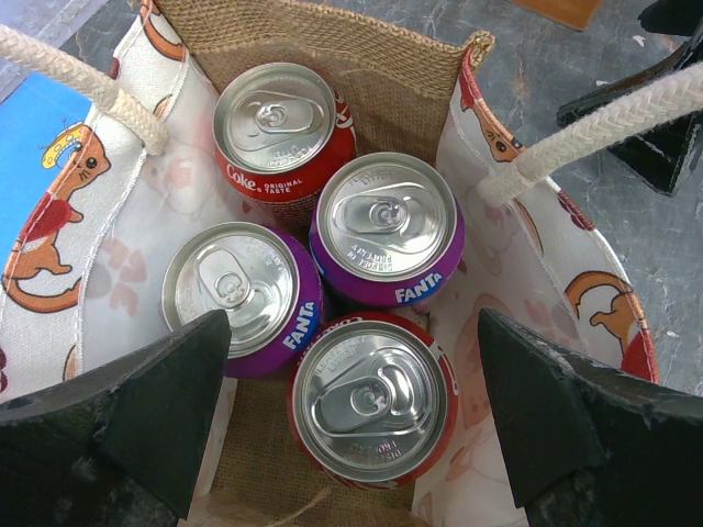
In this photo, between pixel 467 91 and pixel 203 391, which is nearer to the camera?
pixel 203 391

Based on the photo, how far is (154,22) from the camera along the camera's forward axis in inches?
6.10

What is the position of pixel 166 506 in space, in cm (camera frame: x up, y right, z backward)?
(-5.8, -4.6, -10.1)

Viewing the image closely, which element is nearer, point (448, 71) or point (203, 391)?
point (203, 391)

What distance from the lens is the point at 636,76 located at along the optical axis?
20.1 cm

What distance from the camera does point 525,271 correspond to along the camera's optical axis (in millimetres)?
165

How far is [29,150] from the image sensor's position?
316mm

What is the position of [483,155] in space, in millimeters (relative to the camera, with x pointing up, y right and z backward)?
(40, 47, -159)

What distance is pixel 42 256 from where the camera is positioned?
0.142 meters

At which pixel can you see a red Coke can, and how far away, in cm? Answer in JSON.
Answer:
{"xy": [280, 126], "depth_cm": 18.0}

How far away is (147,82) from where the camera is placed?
16.0cm

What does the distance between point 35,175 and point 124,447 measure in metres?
0.313

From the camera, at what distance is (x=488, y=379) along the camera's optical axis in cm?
13.7

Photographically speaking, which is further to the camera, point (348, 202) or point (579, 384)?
point (348, 202)

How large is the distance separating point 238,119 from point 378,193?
0.070 m

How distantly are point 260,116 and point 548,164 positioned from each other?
116 millimetres

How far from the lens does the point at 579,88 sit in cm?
30.0
